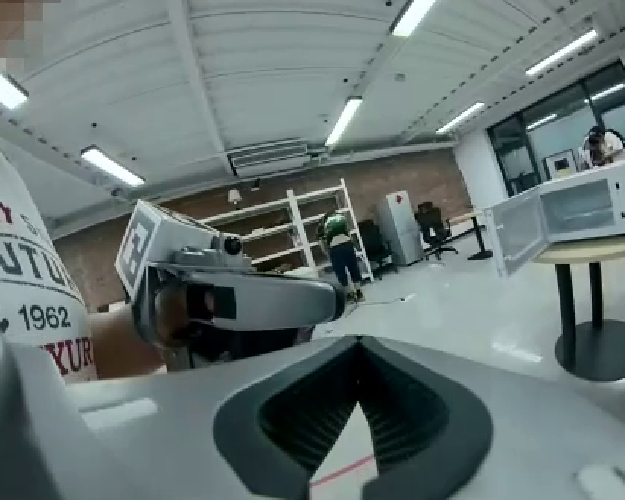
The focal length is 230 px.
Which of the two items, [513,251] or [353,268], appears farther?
[353,268]

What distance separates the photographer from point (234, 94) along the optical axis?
2.580 metres

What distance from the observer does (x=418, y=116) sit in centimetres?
416.8

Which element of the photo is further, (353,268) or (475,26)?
(353,268)

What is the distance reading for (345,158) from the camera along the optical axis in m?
4.934

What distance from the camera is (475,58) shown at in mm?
2216

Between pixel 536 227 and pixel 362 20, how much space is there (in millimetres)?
2520

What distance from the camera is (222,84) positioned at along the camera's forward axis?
231.6 centimetres

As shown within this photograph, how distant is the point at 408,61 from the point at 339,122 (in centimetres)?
133.7

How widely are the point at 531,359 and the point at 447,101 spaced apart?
15.397 feet

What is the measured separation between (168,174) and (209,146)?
1.094 metres

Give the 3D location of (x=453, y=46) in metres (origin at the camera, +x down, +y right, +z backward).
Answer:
(-2.766, 1.758, -1.994)

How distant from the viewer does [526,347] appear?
1175 mm

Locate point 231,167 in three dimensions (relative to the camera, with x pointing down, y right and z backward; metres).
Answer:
(-1.539, -1.595, -4.300)

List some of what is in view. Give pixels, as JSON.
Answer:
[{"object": "microwave", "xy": [577, 212]}]

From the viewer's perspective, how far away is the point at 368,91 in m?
2.777

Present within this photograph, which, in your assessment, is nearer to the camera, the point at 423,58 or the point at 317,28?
the point at 317,28

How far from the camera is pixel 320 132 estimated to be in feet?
14.092
